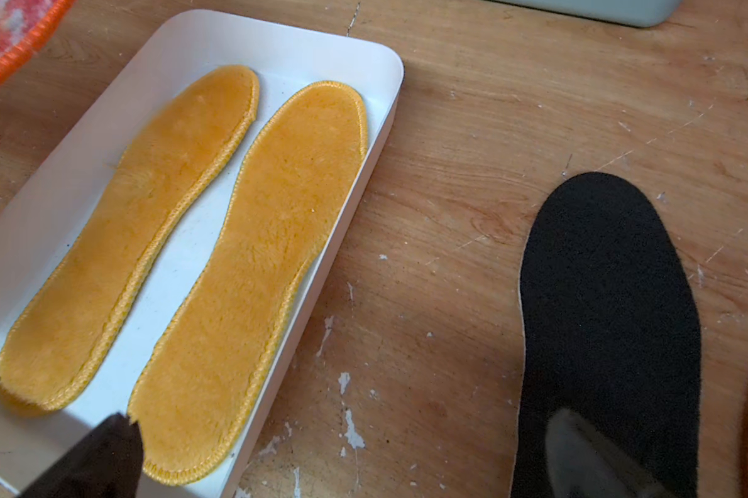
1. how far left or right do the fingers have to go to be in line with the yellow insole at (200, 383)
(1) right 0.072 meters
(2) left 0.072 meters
(2)
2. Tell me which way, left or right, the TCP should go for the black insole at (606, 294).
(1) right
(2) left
(1)
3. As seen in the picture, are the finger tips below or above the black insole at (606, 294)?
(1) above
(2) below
(2)
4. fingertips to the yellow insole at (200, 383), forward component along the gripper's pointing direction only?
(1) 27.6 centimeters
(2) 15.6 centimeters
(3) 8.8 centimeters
(3)
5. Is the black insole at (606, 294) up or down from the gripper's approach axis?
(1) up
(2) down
(2)
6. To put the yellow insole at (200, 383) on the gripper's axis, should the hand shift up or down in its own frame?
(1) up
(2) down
(2)
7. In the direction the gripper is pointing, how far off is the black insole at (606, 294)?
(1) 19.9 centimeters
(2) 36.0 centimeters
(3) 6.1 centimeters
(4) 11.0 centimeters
(4)
